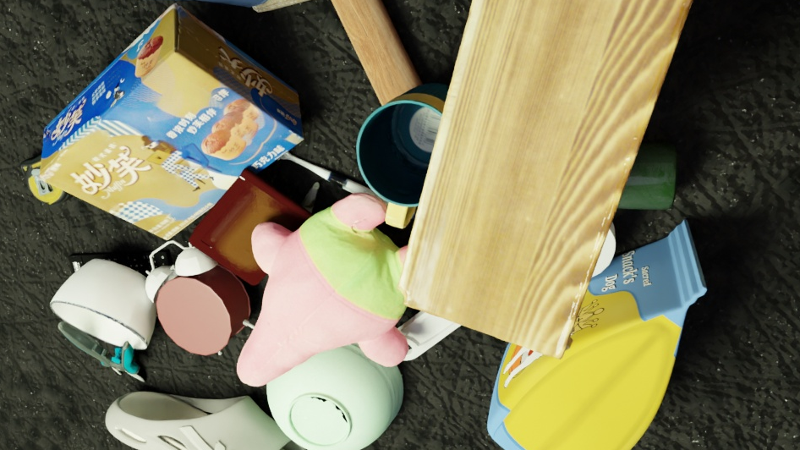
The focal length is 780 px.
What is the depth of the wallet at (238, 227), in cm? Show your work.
Edge pixels: (275, 190), (220, 265)
Real size parallel to the image plane ~ 9.4 cm
Apparent size = sqrt((275 - 220)**2 + (265 - 190)**2) = 93 px
Distance from the camera = focal length * real size / apparent size = 780 * 9.4 / 93 = 78.8 cm
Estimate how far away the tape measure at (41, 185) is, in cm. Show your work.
Edge pixels: (25, 160), (56, 202)
Real size parallel to the image plane ~ 6.0 cm
Apparent size = sqrt((56 - 25)**2 + (202 - 160)**2) = 52 px
Distance from the camera = focal length * real size / apparent size = 780 * 6.0 / 52 = 90.0 cm
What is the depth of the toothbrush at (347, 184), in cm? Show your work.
Edge pixels: (279, 158), (414, 215)
Real size parallel to the image plane ~ 14.4 cm
Apparent size = sqrt((414 - 279)**2 + (215 - 158)**2) = 147 px
Distance from the camera = focal length * real size / apparent size = 780 * 14.4 / 147 = 76.4 cm
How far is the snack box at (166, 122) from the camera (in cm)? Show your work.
Edge pixels: (46, 202), (218, 34)
Real size parallel to the image plane ~ 22.9 cm
Apparent size = sqrt((218 - 46)**2 + (202 - 34)**2) = 240 px
Distance from the camera = focal length * real size / apparent size = 780 * 22.9 / 240 = 74.4 cm
